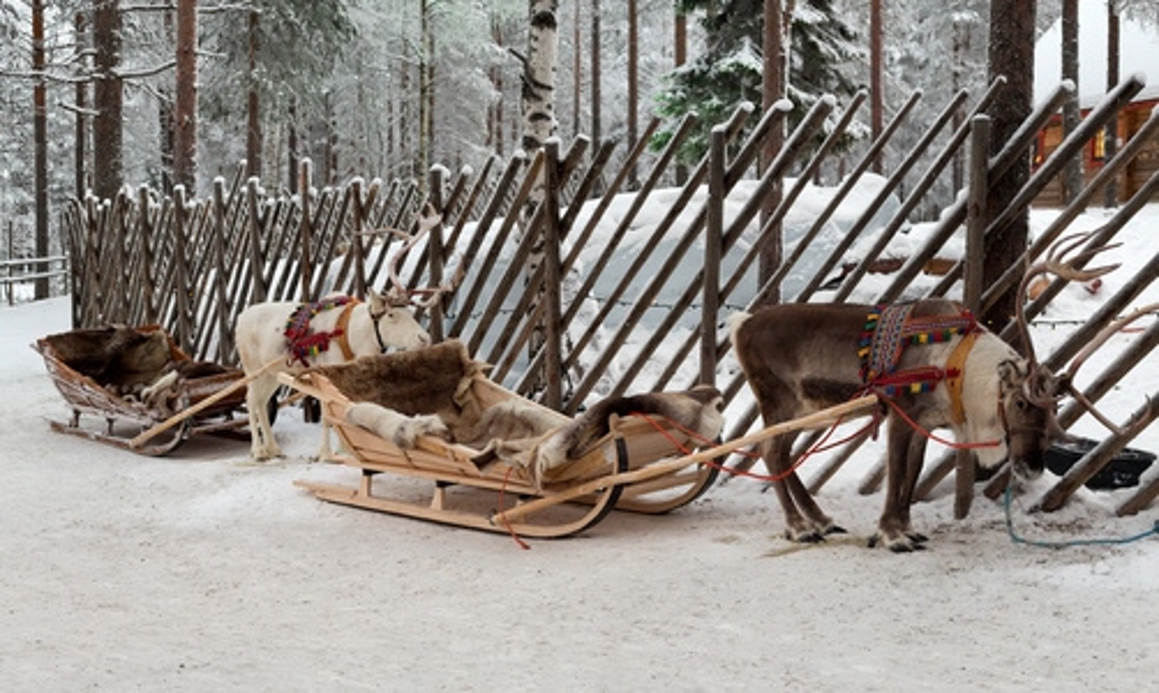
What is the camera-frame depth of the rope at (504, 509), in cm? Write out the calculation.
Edge pixels: (509, 467), (529, 549)
Real size across the line of sight ≈ 38.0 cm
Size in pixels = sqrt((529 - 509)^2 + (549 - 467)^2) = 84 px
Focal length ≈ 980 px
Distance = focal length * real size / size in pixels = 980 * 38.0 / 84 = 443.3 cm
